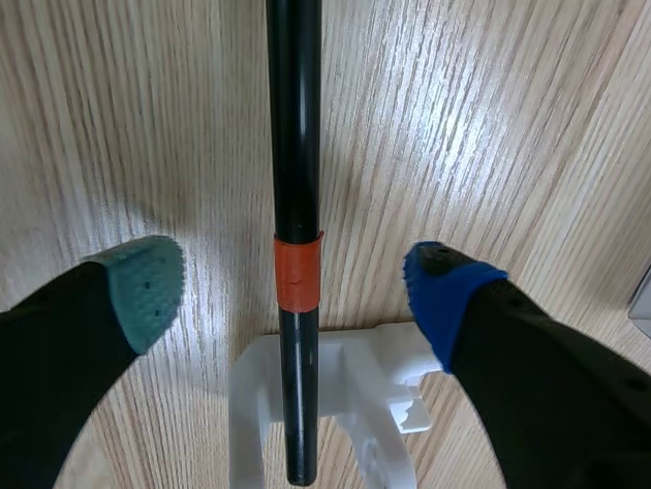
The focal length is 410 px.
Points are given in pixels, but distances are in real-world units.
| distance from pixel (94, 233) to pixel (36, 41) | 5 centimeters |
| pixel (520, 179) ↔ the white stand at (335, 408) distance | 11 centimeters |
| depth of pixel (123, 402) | 16 centimeters |
